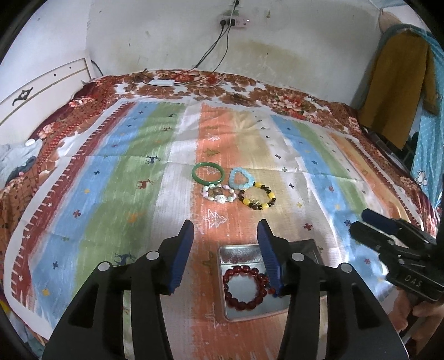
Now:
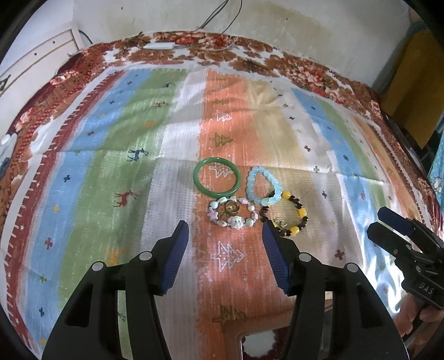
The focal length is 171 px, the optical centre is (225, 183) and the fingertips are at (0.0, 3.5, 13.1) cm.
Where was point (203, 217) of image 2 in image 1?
[198, 195]
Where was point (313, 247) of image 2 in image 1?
[282, 220]
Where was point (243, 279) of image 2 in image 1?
[226, 235]
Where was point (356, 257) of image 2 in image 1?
[324, 229]
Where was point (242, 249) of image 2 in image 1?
[225, 215]
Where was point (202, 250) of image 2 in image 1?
[197, 213]
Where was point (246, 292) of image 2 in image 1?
[229, 244]
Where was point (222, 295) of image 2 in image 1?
[211, 244]
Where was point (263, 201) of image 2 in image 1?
[240, 186]
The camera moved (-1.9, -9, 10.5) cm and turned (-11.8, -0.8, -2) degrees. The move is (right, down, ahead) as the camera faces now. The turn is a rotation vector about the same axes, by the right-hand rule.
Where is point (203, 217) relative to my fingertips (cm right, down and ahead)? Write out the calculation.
In image 1: (198, 195)
Lens distortion: small
Without the rotation = (198, 195) rotated by (11.8, 0.8, 2) degrees = (200, 159)
Parallax in y = 159 − 217 = -58 px
Pixels from centre = 159 − 183 = -24 px
Depth = (focal length × move down − pixels from centre × move ahead) / parallax = (171 × (-9) − (-24) × 10.5) / (-58) = (-1539 − (-252)) / (-58) = -1287 / (-58) = 22.2 cm
Right of the camera ≈ -2.8 cm
Down from the camera ≈ 4.6 cm
Offset = (right, down, depth) − fingertips = (-2.8, 4.6, 22.2) − (0.0, 3.5, 13.1) = (-2.8, 1.1, 9.1) cm
Between the fingers? no
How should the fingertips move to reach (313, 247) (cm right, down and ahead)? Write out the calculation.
In image 1: (282, 220)
Lens distortion: too large to triangulate
Estimated depth ≈ 22.3 cm
Right of the camera ≈ 13.5 cm
Down from the camera ≈ 10.0 cm
Offset = (right, down, depth) − fingertips = (13.5, 10.0, 22.3) − (0.0, 3.5, 13.1) = (13.5, 6.5, 9.2) cm
Between the fingers? no
